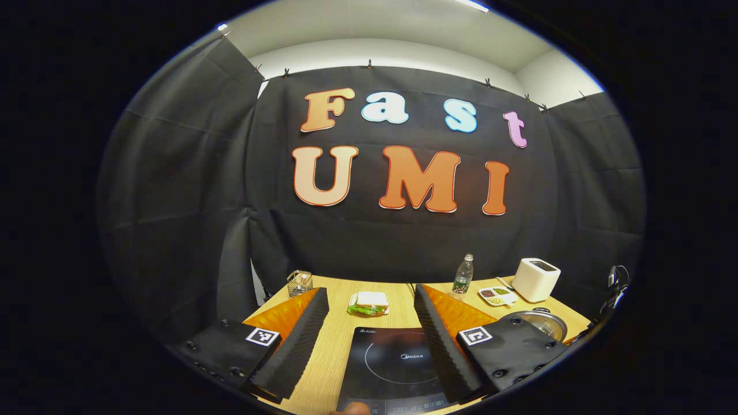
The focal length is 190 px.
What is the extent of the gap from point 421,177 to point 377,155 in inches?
8.83

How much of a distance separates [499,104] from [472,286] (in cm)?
115.2

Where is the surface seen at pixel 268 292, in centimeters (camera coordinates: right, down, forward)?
(-62.3, 57.4, 90.9)

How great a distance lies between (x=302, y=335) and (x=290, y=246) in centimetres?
89.9

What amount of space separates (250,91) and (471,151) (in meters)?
1.28

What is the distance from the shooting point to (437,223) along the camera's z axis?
0.80m

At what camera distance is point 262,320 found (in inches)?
3.03

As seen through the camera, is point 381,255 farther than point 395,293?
Yes

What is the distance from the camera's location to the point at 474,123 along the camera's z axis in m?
0.73

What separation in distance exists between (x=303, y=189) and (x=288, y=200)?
0.343ft

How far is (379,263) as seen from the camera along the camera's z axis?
2.757ft

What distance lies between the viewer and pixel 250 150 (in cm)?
81.9

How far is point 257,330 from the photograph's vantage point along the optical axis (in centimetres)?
5.8

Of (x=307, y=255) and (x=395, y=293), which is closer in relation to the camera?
(x=395, y=293)

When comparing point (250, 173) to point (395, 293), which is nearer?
point (395, 293)

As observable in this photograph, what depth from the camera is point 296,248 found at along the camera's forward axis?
0.87 metres

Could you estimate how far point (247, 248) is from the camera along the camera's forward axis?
0.81 meters

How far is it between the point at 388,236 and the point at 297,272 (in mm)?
434

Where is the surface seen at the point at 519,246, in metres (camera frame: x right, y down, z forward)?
(0.872, 0.236, 0.786)

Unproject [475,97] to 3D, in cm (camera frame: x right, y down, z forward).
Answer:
(59.3, -71.8, 71.5)

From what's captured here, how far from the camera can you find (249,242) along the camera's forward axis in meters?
0.84
